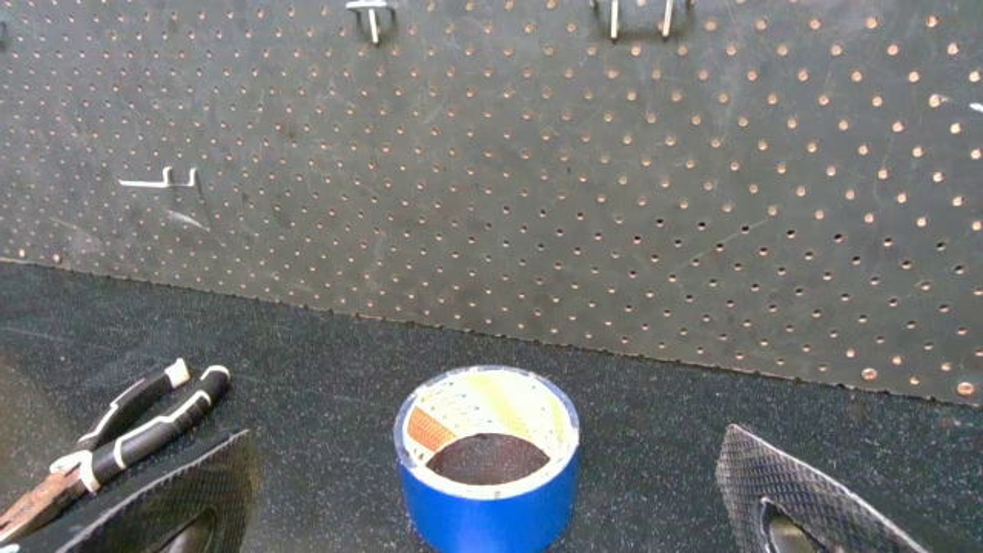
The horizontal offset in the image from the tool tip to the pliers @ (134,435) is 21.7 cm to the left.
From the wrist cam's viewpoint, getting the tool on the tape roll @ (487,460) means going down.
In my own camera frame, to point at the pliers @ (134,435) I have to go down.
